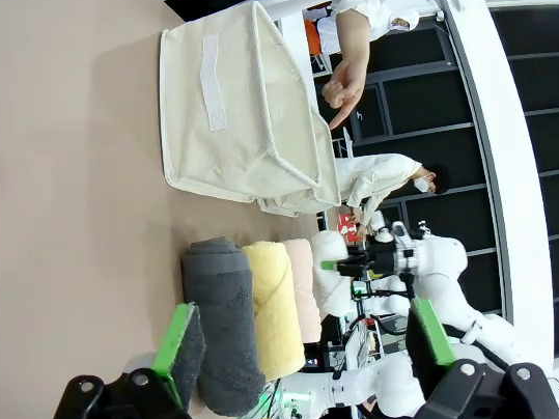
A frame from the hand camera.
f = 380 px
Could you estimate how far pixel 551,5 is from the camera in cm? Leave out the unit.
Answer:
352.3
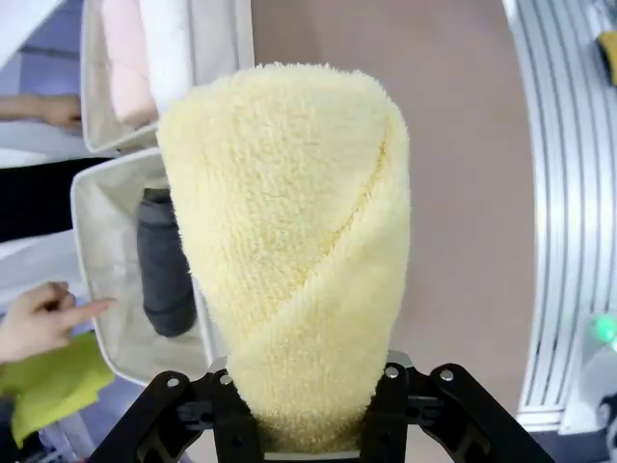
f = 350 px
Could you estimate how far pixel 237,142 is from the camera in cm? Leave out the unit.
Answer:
7.4
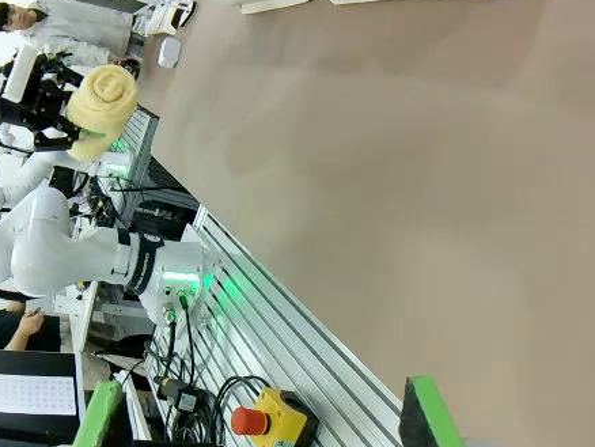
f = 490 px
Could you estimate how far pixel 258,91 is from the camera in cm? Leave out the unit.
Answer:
67.8
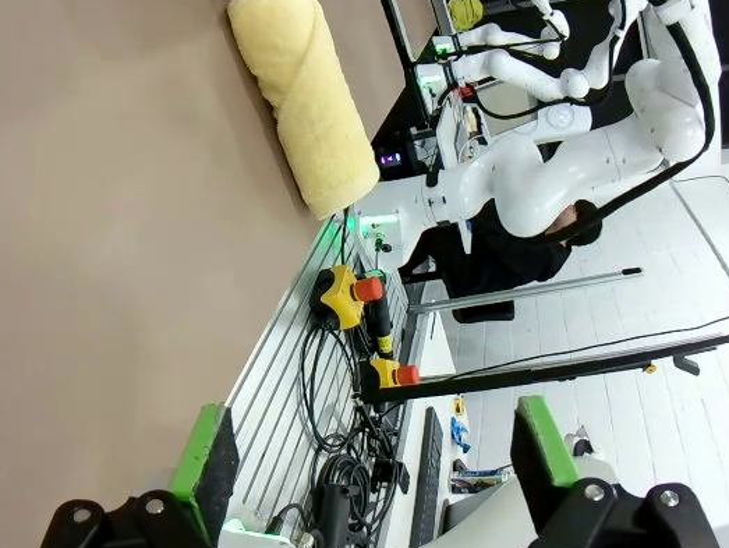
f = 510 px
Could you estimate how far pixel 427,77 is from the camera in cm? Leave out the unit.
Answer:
202.0
